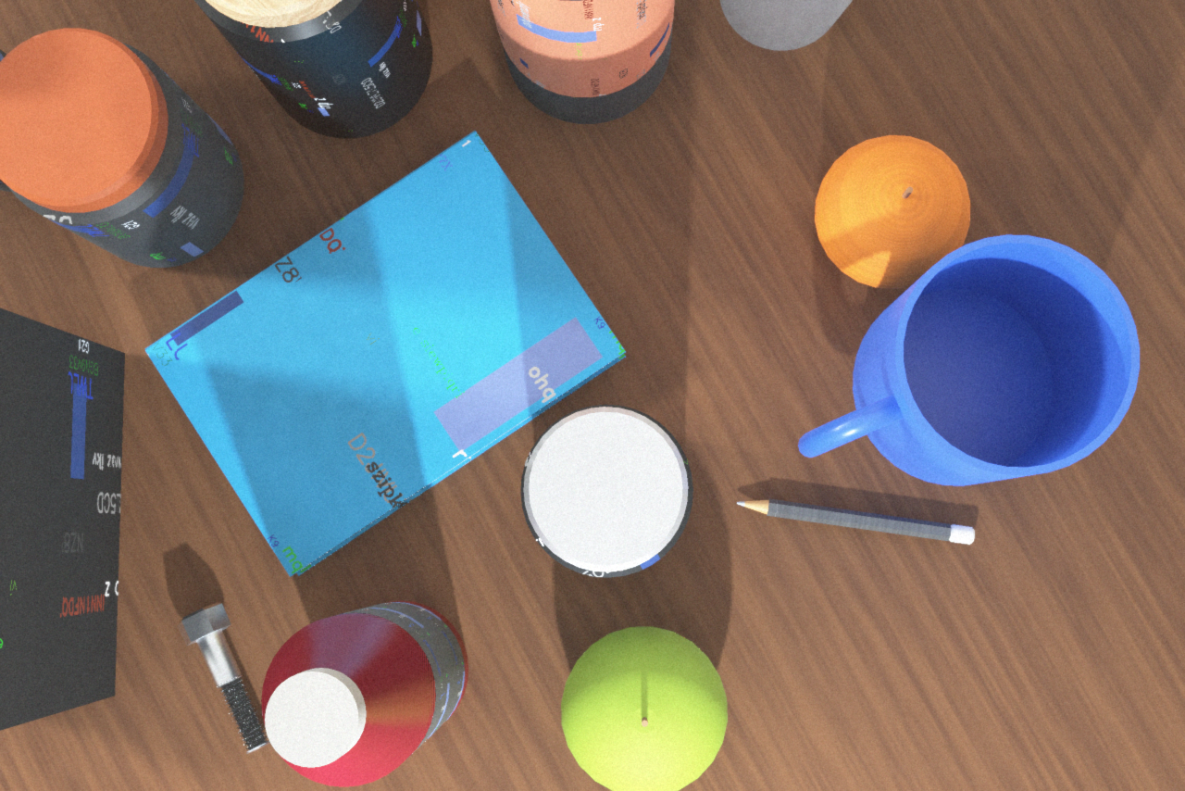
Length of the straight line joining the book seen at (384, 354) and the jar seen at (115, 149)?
Roughly 14.5 centimetres in a straight line.
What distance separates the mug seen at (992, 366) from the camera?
Close to 62.9 centimetres.
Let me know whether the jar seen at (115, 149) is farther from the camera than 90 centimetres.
no
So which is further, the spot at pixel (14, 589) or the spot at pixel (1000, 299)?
Probably the spot at pixel (1000, 299).
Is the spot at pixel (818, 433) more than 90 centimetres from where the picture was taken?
no
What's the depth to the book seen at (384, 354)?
62.5 centimetres or so.
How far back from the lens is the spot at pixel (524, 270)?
Somewhere near 62.7 centimetres.
